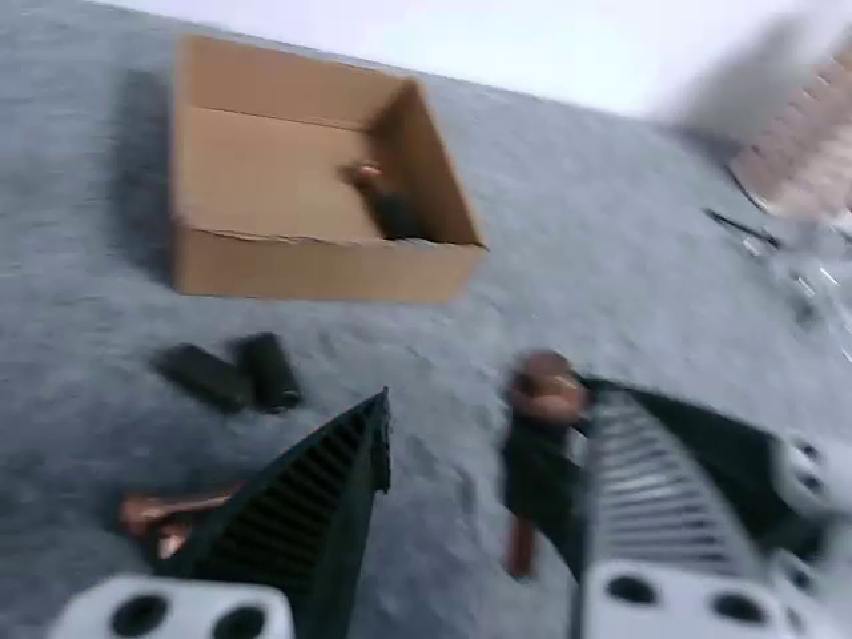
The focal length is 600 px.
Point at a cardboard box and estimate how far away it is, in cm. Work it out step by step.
Location: (288, 205)
Endpoints: (173, 165), (454, 173)
Size in the image = √((454 − 173)² + (173 − 165)²) = 281 px
Physical size ≈ 15.2 cm
Distance = focal length × physical size / size in the image = 600 × 15.2 / 281 = 32.5 cm
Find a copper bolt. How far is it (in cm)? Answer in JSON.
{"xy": [143, 509], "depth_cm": 21.8}
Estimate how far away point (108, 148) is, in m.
0.335
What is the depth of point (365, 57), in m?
0.485
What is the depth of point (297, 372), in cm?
28.5
